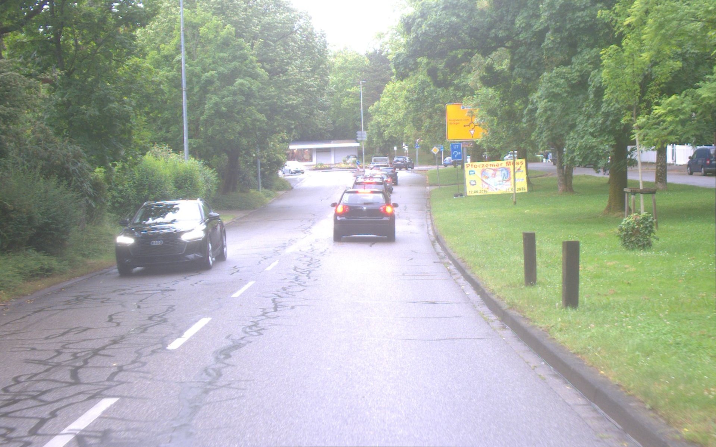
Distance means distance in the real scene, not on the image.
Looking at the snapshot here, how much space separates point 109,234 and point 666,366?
2366 centimetres

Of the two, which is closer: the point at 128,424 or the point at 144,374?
the point at 128,424

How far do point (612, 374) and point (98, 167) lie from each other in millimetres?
20313

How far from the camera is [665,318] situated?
1329 centimetres

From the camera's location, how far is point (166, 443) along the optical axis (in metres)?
7.79

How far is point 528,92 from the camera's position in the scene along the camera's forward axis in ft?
143

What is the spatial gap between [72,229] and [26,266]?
3230 millimetres

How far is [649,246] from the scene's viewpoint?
82.7ft

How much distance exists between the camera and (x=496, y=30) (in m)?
41.5

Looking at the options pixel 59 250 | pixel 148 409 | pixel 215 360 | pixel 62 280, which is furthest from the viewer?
pixel 59 250

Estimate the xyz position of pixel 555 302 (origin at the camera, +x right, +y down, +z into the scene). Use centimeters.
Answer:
(229, 95, 1465)

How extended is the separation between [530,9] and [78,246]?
2025 cm

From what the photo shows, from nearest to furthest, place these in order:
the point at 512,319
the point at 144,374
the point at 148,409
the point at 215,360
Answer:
the point at 148,409
the point at 144,374
the point at 215,360
the point at 512,319

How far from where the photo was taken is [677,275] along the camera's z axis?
18345 mm

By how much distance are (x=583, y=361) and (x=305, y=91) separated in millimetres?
53051

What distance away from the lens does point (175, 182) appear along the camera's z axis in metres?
41.6

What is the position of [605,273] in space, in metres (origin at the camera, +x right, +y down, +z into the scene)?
(3.67, 0.80, 18.73)

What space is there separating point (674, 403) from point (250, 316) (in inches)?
320

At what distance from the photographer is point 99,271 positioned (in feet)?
84.9

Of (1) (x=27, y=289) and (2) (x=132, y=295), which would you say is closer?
(2) (x=132, y=295)

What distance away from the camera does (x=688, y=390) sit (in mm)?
8453

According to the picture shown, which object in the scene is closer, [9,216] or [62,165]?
[9,216]

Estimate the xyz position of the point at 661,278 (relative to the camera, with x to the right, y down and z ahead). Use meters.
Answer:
(4.22, 0.82, 17.61)
